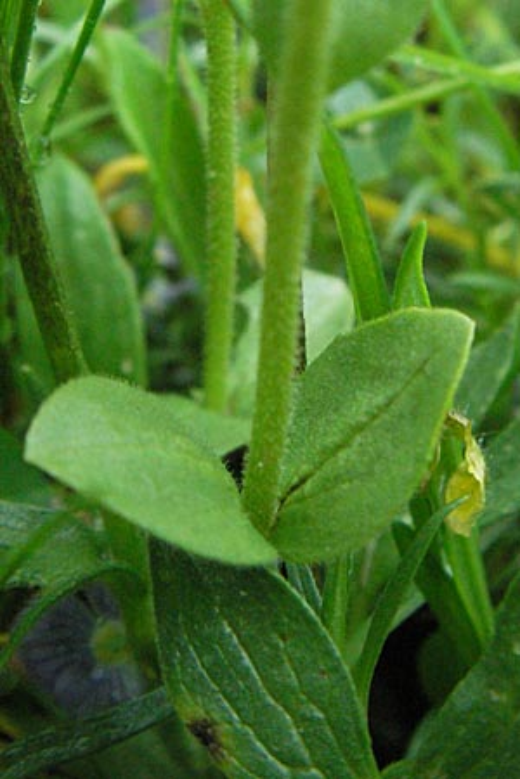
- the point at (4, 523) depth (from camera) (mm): 169
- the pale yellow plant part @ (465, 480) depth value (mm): 165
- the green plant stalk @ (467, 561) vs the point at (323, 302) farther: point at (323, 302)
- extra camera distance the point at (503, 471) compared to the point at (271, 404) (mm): 33
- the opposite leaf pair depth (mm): 159
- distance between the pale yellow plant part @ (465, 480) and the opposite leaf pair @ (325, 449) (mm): 15
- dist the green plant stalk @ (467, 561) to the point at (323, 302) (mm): 54
